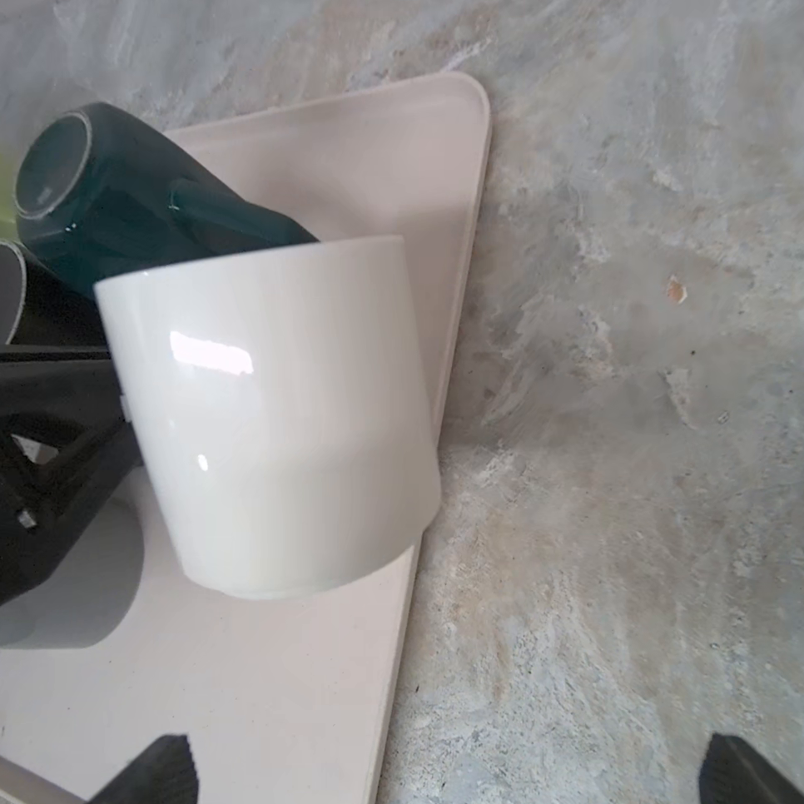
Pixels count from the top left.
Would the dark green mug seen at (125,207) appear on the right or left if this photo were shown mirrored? Right
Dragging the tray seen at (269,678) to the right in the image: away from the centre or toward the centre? Toward the centre
